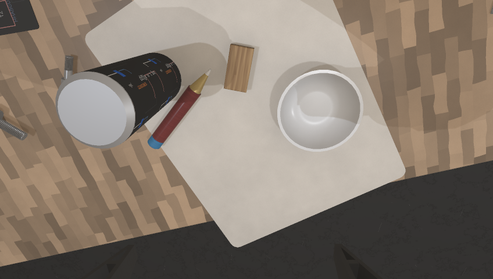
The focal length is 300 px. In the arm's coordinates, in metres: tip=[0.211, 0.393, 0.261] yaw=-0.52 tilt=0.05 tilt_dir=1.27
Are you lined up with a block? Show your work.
Block: at (238, 67)
Going straight down, the gripper lands at: (250, 101)
Error right in the image ≈ -0.010 m
Error up in the image ≈ 0.038 m
Image right, in the arm's axes = (cos(yaw), sin(yaw)) = (cos(-0.52), sin(-0.52)) = (0.868, -0.497)
Image up, in the arm's axes = (-sin(yaw), cos(yaw)) = (0.497, 0.868)
Move = error right * image right + error up * image up = -0.010 * (0.868, -0.497) + 0.038 * (0.497, 0.868) = (0.010, 0.038) m
New position = tip + move = (0.211, 0.393) + (0.010, 0.038) = (0.221, 0.431) m
Distance to move = sqrt(0.010^2 + 0.038^2) = 0.039 m
Lined up (within 0.02 m)? 0.039 >= 0.02, so no
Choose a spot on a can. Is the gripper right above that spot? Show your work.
Can: at (116, 98)
Going straight down, the gripper lands at: (250, 101)
Error right in the image ≈ -0.081 m
Error up in the image ≈ 0.038 m
Image right, in the arm's axes = (cos(yaw), sin(yaw)) = (cos(-0.52), sin(-0.52)) = (0.868, -0.497)
Image up, in the arm's axes = (-sin(yaw), cos(yaw)) = (0.497, 0.868)
Move = error right * image right + error up * image up = -0.081 * (0.868, -0.497) + 0.038 * (0.497, 0.868) = (-0.051, 0.073) m
New position = tip + move = (0.211, 0.393) + (-0.051, 0.073) = (0.160, 0.466) m
Distance to move = sqrt((-0.051)^2 + 0.073^2) = 0.089 m
Lined up (within 0.02 m)? 0.089 >= 0.02, so no
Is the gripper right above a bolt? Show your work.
Bolt: at (68, 67)
Going straight down, the gripper lands at: (250, 101)
Error right in the image ≈ -0.189 m
Error up in the image ≈ 0.043 m
Image right, in the arm's axes = (cos(yaw), sin(yaw)) = (cos(-0.52), sin(-0.52)) = (0.868, -0.497)
Image up, in the arm's axes = (-sin(yaw), cos(yaw)) = (0.497, 0.868)
Move = error right * image right + error up * image up = -0.189 * (0.868, -0.497) + 0.043 * (0.497, 0.868) = (-0.143, 0.131) m
New position = tip + move = (0.211, 0.393) + (-0.143, 0.131) = (0.068, 0.524) m
Distance to move = sqrt((-0.143)^2 + 0.131^2) = 0.194 m
Lined up (within 0.02 m)? 0.194 >= 0.02, so no
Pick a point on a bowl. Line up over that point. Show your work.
Bowl: at (320, 110)
Going straight down, the gripper lands at: (250, 101)
Error right in the image ≈ 0.075 m
Error up in the image ≈ -0.011 m
Image right, in the arm's axes = (cos(yaw), sin(yaw)) = (cos(-0.52), sin(-0.52)) = (0.868, -0.497)
Image up, in the arm's axes = (-sin(yaw), cos(yaw)) = (0.497, 0.868)
Move = error right * image right + error up * image up = 0.075 * (0.868, -0.497) + (-0.011) * (0.497, 0.868) = (0.060, -0.047) m
New position = tip + move = (0.211, 0.393) + (0.060, -0.047) = (0.271, 0.346) m
Distance to move = sqrt(0.060^2 + (-0.047)^2) = 0.076 m
Lined up to begin with (within 0.02 m)? 0.076 >= 0.02, so no
